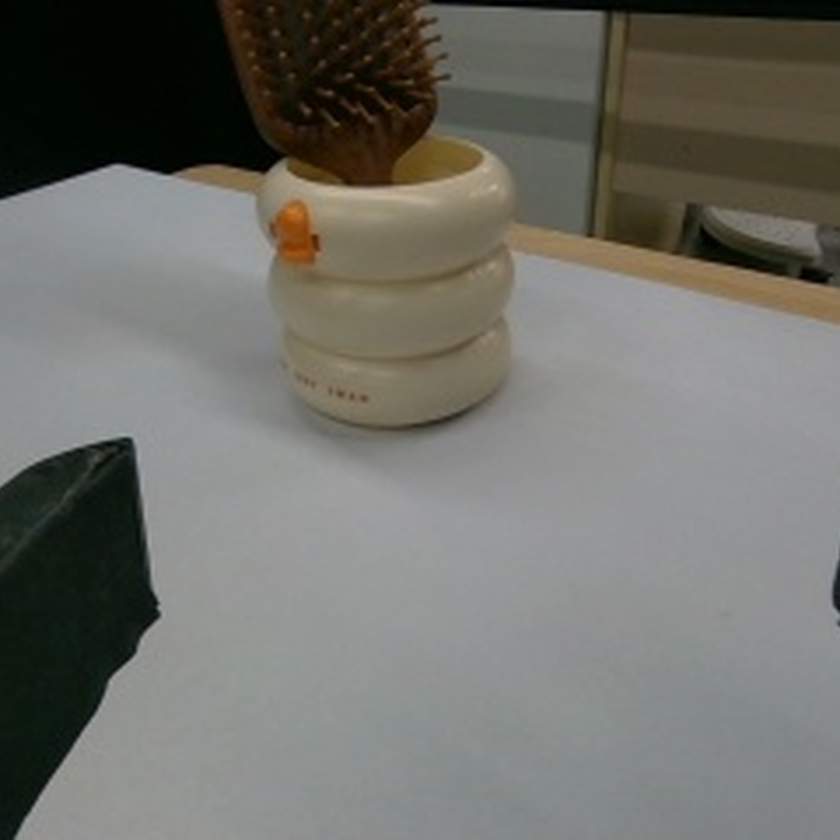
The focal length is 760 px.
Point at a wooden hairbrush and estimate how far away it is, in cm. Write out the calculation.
Location: (337, 68)
Endpoints: (246, 92), (435, 92)
Size in pixels = 435 − 246 = 189 px
Real size ≈ 7.6 cm
Depth = focal length × real size ÷ size in pixels = 760 × 7.6 ÷ 189 = 30.6 cm
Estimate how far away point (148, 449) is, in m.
0.312
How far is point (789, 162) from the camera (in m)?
1.321
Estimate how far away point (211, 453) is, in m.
0.309
